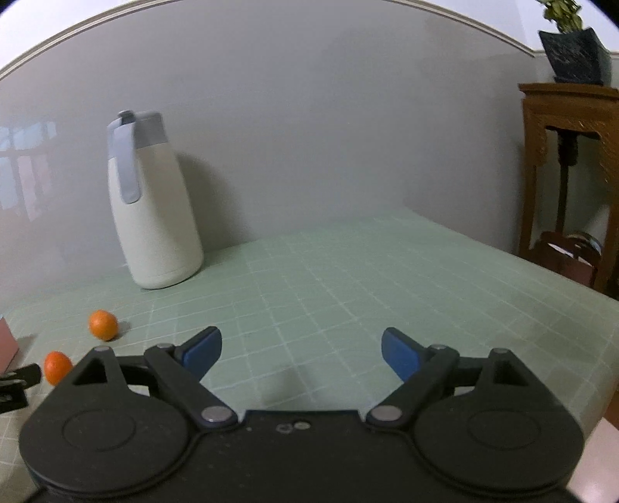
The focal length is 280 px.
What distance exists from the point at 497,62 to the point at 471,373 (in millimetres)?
972

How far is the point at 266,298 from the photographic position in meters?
0.333

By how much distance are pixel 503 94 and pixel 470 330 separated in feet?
2.720

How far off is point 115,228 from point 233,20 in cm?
45.4

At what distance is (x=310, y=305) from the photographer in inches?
12.12

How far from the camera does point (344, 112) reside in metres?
0.506

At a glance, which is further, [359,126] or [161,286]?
[359,126]

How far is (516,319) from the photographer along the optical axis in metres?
0.217

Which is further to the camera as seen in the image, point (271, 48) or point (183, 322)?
point (271, 48)

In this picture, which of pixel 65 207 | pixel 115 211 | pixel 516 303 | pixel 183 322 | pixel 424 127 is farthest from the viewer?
pixel 424 127

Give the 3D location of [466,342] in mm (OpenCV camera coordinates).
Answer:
(138, 66, 210)

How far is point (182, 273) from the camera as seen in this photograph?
1.321 feet

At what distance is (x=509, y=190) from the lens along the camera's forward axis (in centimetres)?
71.7

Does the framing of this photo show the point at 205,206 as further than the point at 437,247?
Yes

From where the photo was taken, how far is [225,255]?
48.0 cm

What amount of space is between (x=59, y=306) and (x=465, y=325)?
0.607m

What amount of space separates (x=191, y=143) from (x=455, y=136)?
0.604 m

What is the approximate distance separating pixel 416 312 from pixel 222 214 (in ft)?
1.249

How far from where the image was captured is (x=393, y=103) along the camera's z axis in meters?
0.526

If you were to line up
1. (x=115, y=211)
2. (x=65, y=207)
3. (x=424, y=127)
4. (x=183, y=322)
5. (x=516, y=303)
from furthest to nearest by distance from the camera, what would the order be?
(x=424, y=127)
(x=65, y=207)
(x=115, y=211)
(x=183, y=322)
(x=516, y=303)

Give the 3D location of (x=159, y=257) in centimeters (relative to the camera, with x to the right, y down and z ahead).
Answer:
(-20.6, -0.9, 37.7)

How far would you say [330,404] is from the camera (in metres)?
0.183

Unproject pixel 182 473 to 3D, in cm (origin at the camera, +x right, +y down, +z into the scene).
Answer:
(-2.1, 3.7, 3.8)
